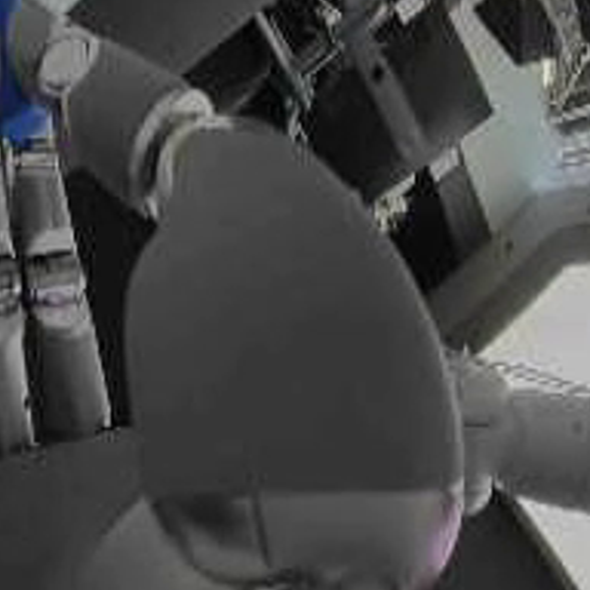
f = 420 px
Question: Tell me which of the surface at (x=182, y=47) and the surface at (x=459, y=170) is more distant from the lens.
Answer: the surface at (x=459, y=170)

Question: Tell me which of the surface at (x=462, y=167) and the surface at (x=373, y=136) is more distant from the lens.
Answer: the surface at (x=462, y=167)

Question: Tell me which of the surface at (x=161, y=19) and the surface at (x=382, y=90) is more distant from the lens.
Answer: the surface at (x=382, y=90)

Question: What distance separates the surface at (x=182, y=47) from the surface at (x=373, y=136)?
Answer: 84.6 centimetres

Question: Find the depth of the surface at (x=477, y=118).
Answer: 114.3 centimetres

